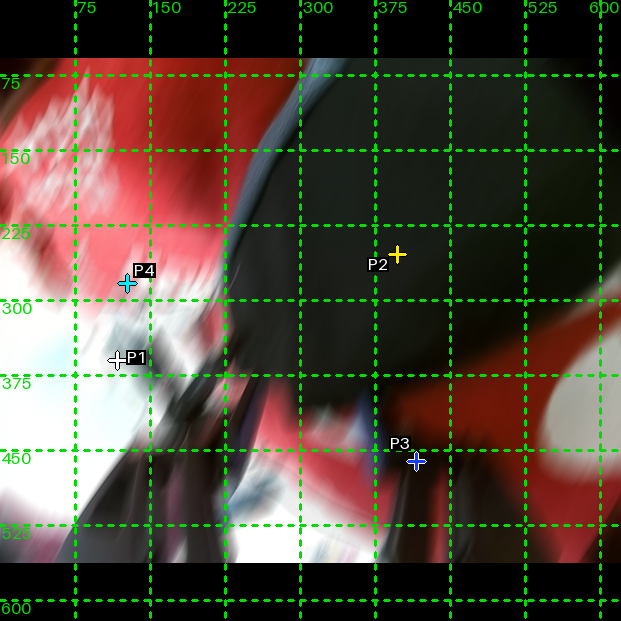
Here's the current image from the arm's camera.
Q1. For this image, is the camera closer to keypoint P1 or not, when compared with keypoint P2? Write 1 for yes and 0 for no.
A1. 0

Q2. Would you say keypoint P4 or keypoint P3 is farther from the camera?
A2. Keypoint P4

